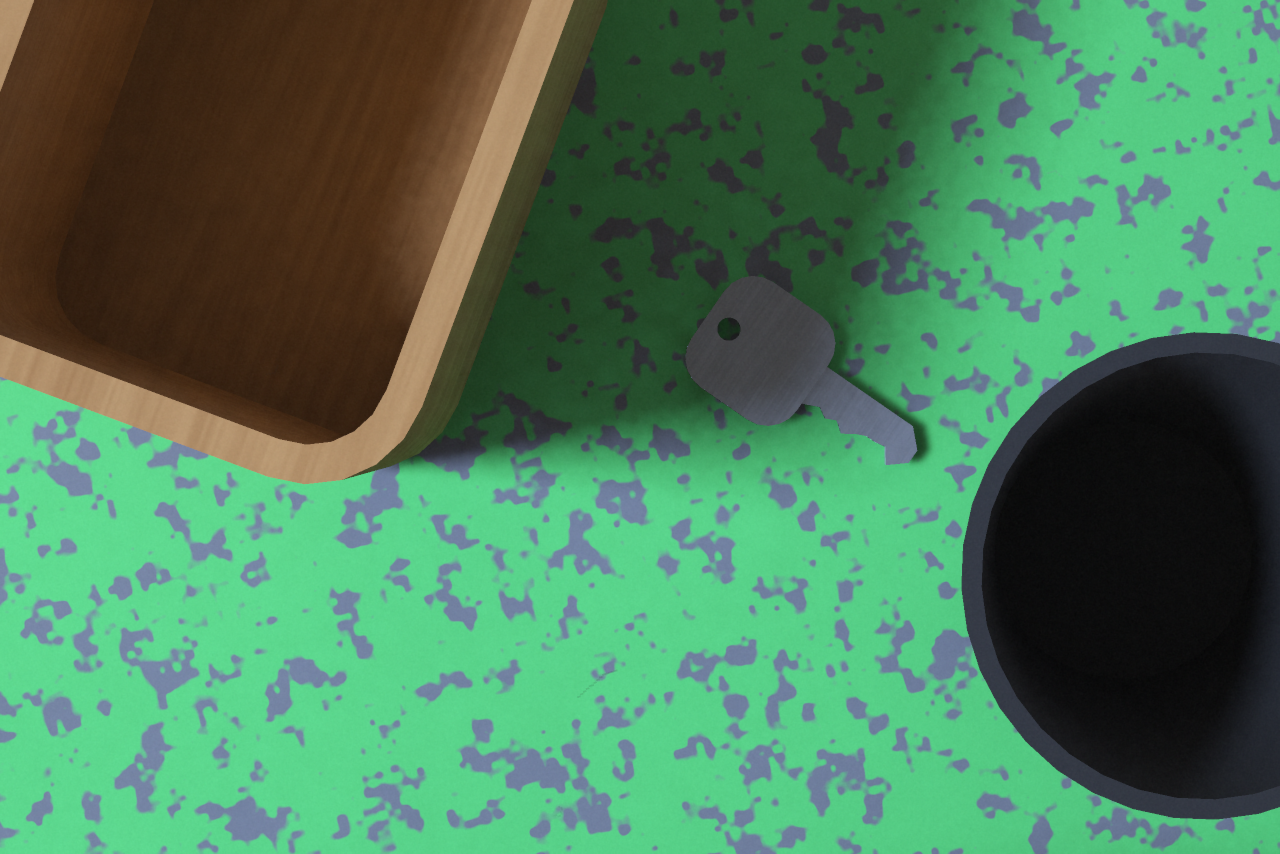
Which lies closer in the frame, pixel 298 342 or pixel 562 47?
pixel 562 47

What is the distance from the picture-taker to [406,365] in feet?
1.422

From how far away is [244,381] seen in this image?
51.6cm

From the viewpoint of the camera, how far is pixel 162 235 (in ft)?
1.691

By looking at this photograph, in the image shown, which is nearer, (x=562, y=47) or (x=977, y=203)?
(x=562, y=47)

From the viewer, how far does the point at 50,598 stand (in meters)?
0.519

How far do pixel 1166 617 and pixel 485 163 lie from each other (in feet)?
0.513

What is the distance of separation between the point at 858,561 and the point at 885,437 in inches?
0.87

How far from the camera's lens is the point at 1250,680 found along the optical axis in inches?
19.24

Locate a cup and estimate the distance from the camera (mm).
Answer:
(1140, 576), 515 mm

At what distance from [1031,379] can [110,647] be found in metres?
0.166

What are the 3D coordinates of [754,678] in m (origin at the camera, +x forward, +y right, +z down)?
(0.519, 0.020, 0.044)

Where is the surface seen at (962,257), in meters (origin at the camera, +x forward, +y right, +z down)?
(0.518, 0.056, -0.029)

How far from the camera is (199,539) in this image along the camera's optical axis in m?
0.519

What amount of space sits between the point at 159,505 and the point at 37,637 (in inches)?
1.23

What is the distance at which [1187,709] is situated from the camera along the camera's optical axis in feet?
1.608

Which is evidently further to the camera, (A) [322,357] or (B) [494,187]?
(A) [322,357]

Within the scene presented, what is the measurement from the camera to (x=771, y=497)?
0.519 meters
